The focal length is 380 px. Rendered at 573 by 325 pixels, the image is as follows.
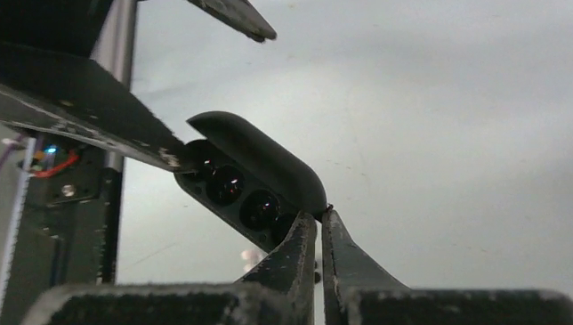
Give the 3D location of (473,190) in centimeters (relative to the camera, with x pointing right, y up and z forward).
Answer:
(21.5, -3.2, 42.0)

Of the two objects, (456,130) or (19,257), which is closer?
(456,130)

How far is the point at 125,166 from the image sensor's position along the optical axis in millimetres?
527

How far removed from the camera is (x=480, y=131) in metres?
0.45

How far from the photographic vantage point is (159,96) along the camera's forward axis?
566mm

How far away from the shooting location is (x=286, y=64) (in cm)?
54.8

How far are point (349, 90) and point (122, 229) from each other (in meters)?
0.34

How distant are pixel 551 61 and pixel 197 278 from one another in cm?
51.7

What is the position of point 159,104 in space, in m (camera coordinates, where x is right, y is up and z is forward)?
(-0.177, 0.081, 0.561)

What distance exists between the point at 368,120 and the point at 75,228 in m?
0.39

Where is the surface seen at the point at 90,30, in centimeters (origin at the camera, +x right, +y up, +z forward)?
(-8.3, 5.6, 17.1)

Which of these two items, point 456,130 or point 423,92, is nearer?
point 456,130

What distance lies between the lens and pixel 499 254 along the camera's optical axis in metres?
0.39

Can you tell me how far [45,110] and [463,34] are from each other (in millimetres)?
523

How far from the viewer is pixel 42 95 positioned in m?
0.13

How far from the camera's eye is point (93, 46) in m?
0.17

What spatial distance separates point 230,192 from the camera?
15.0 centimetres

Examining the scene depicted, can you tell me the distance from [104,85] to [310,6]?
0.48 m

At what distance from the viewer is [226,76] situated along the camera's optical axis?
0.56m

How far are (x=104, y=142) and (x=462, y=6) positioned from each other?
0.55 metres

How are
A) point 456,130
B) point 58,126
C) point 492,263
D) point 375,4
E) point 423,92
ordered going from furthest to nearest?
point 375,4 → point 423,92 → point 456,130 → point 492,263 → point 58,126

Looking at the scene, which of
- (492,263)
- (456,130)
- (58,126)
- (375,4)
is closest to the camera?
(58,126)

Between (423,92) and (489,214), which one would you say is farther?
(423,92)
